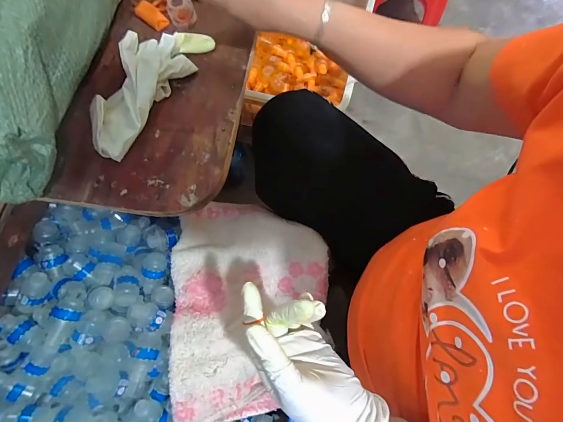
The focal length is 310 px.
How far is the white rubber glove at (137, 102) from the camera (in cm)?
33.9
